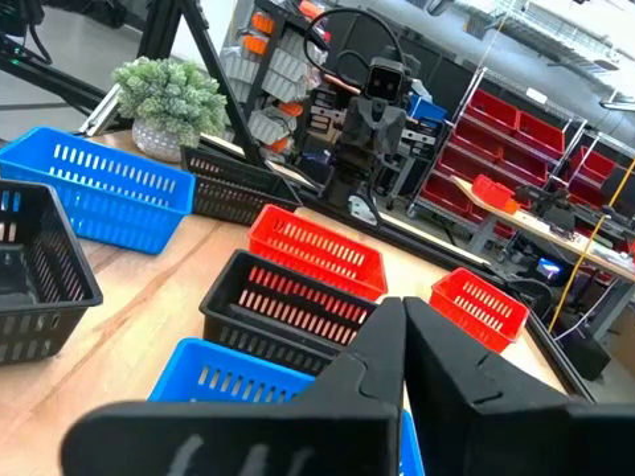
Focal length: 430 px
<question>Give me the depth of the red basket seen at (299, 236). Use centimeters. Leave out the unit.</question>
<answer>52.1</answer>
<question>How much farther forward along the tool axis is the black basket seen at (17, 291) than the fingertips? Use centimeters. Leave out the unit.</question>
<answer>16.8</answer>
<question>What direction, left or right, puts the gripper in line with the black basket seen at (17, 291)?</question>
<answer>left</answer>
<question>Sideways move to line up with the blue basket seen at (138, 206), please. Use centimeters. Leave out the unit. Count right as positive.</question>
<answer>-20.7</answer>
<question>What left-right shift would put the TCP in line with the red basket seen at (299, 236)? Use centimeters. Leave out the unit. Count right as positive.</question>
<answer>-8.7</answer>
<question>Work out how far the blue basket seen at (138, 206) is from the camera's viewpoint. Use centimeters. Leave out the unit.</question>
<answer>37.4</answer>
